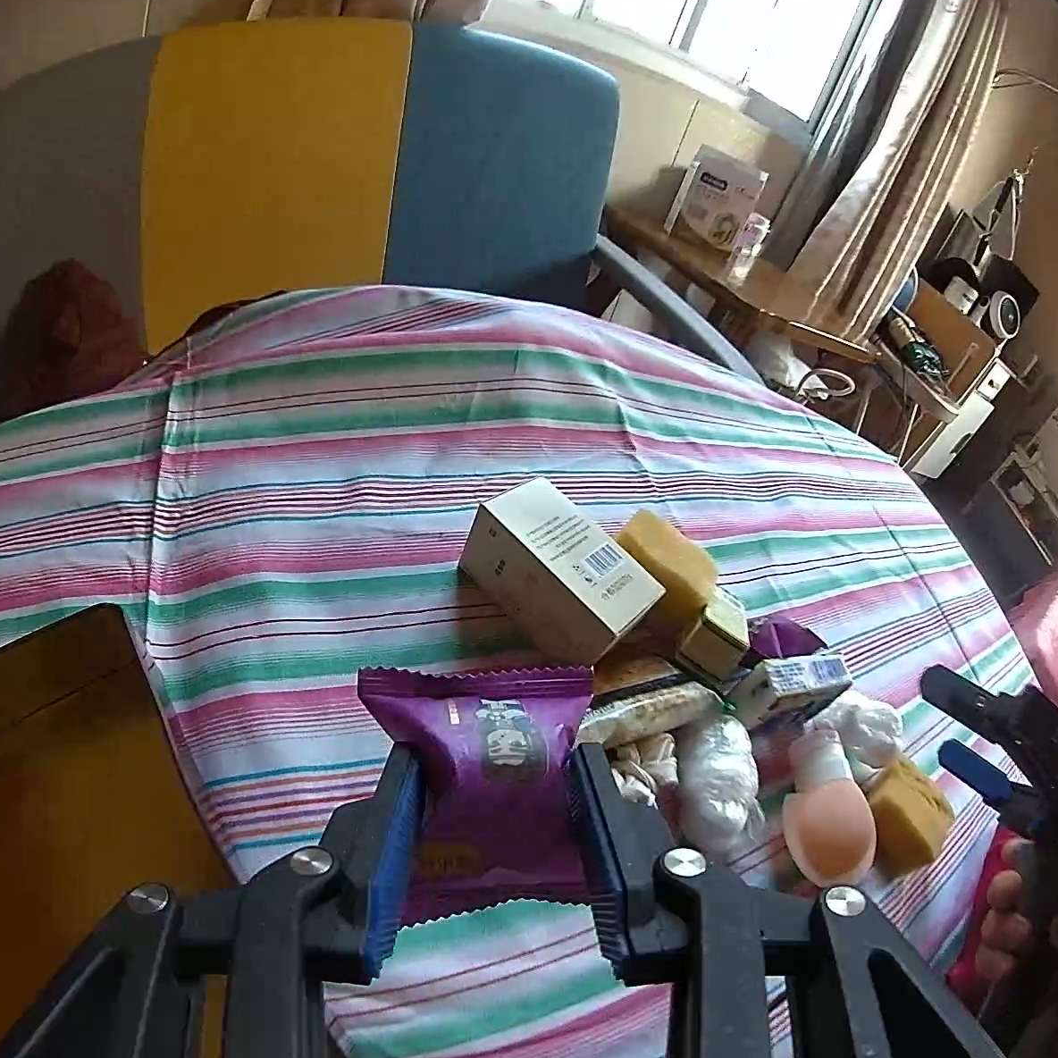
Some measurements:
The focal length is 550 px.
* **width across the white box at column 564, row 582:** 2.7 inches.
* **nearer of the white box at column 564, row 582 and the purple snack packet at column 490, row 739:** The purple snack packet.
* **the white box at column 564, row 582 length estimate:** 3.8 inches.
